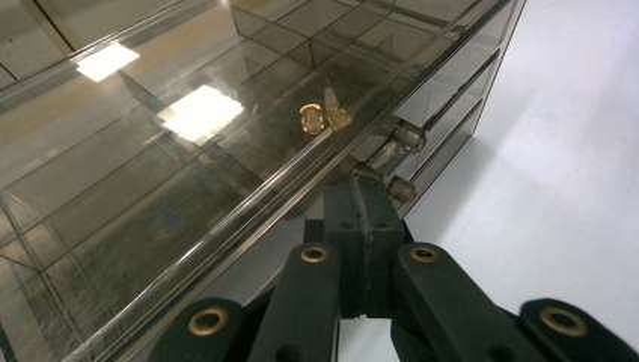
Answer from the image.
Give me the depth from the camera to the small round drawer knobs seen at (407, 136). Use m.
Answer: 0.114
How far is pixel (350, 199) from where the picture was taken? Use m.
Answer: 0.092
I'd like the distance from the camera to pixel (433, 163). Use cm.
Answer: 19.0
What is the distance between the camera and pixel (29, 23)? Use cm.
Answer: 95.3
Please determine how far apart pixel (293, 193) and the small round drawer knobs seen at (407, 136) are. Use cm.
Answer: 5.4
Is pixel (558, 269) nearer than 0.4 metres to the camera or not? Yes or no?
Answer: Yes
